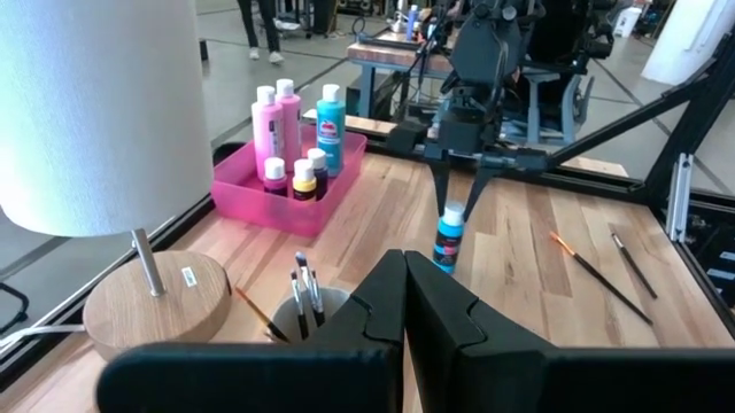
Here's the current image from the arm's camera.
camera depth of the surface at (x=650, y=356) ... 3.5 centimeters.
real distance the surface at (x=194, y=22) to the blue bottle seen at (x=447, y=239) ... 35.2 centimeters.
depth of the surface at (x=562, y=281) ... 51.1 centimeters.
distance from camera to the blue bottle seen at (x=447, y=239) ... 47.5 centimeters.
lens-to-surface at (x=194, y=22) distance ... 27.5 centimeters.
